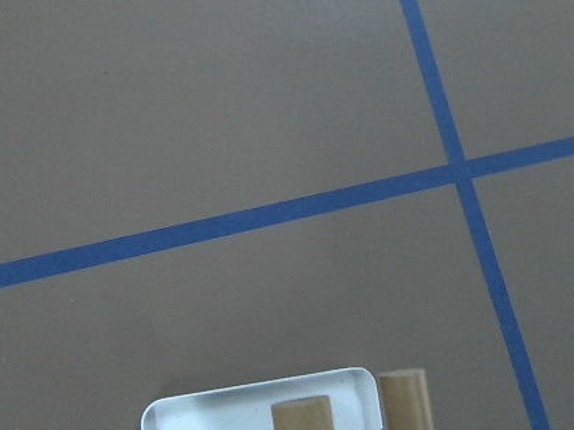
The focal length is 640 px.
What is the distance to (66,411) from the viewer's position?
263 mm

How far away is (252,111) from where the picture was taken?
0.31 metres

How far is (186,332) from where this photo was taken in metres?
0.28

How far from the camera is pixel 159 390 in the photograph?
0.27 meters

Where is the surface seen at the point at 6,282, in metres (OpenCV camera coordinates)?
(-0.119, 0.029, 0.269)

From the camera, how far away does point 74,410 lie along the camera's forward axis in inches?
10.37

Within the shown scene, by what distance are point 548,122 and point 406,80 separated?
0.09 meters

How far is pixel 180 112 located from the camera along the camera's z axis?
1.000 feet

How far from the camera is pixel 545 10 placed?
1.224 feet

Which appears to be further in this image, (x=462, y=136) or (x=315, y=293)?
(x=462, y=136)

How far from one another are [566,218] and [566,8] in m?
0.13

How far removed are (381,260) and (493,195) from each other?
0.07 meters

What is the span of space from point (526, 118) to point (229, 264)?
185 mm

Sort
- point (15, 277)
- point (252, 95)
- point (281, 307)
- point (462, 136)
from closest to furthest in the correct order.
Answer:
point (15, 277) → point (281, 307) → point (252, 95) → point (462, 136)

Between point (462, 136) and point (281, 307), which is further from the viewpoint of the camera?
point (462, 136)

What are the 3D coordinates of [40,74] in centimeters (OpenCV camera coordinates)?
(-11.1, -6.3, 29.2)

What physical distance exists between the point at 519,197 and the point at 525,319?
0.07m

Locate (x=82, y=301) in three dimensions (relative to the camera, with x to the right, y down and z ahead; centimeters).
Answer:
(-8.8, 3.8, 27.4)

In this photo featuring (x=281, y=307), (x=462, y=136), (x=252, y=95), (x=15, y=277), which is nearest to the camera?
(x=15, y=277)

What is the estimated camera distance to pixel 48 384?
0.864 ft

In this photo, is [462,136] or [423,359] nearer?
[423,359]

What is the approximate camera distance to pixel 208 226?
29.5 cm

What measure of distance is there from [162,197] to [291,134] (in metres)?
0.07
